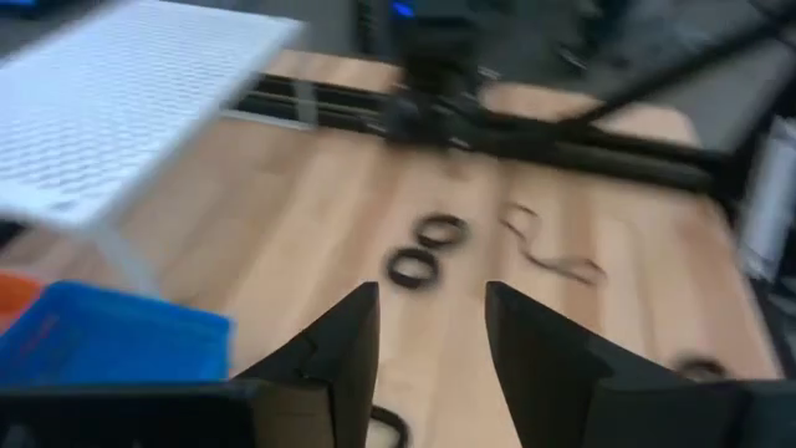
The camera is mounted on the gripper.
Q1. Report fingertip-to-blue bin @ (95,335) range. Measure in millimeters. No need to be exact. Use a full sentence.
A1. The Euclidean distance from the gripper fingertips to the blue bin @ (95,335) is 360 millimeters.

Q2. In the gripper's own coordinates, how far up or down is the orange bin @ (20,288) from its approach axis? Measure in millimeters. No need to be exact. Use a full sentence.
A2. For the arm to point straight at the orange bin @ (20,288), its up/down shift in the end effector's frame is 98 millimeters down.

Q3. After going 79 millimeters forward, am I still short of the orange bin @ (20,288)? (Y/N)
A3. Y

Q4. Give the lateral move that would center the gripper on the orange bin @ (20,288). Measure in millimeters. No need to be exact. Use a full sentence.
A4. Measured sideways from the fingers, the position of the orange bin @ (20,288) is 314 millimeters to the left.

